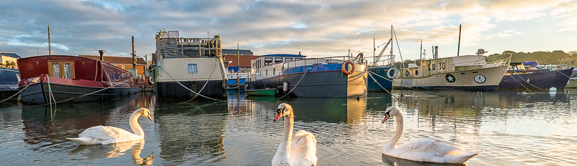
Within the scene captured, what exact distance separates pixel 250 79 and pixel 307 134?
3349 centimetres

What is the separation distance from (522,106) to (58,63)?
2714 centimetres

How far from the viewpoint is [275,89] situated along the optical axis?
2651cm

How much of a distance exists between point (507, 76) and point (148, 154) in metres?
42.7

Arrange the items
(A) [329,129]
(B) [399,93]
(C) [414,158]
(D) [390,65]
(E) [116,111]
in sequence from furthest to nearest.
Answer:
(D) [390,65] → (B) [399,93] → (E) [116,111] → (A) [329,129] → (C) [414,158]

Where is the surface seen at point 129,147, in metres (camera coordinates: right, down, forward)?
(-3.57, 1.44, 6.57)

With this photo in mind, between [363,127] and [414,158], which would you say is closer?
[414,158]

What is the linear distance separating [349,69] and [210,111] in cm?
1154

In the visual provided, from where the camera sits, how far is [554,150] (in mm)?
6391

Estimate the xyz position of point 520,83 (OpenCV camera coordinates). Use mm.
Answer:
(26185, 75, 35892)

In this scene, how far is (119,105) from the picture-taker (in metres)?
18.4

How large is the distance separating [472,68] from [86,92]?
35.8 metres

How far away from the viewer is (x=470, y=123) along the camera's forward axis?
33.1 feet

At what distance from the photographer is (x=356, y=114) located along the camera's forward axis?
12761 mm

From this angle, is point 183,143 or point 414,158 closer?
point 414,158

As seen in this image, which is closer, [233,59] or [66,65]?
[66,65]

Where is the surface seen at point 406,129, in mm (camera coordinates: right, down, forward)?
(3384, 1363, 8926)

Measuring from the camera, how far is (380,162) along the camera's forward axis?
5.56 m

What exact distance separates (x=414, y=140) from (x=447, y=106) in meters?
11.7

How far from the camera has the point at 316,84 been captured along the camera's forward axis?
23282 mm

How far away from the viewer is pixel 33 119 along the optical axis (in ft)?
36.6

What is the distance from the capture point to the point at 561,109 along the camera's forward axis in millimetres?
14186

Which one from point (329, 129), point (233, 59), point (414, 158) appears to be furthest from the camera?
point (233, 59)
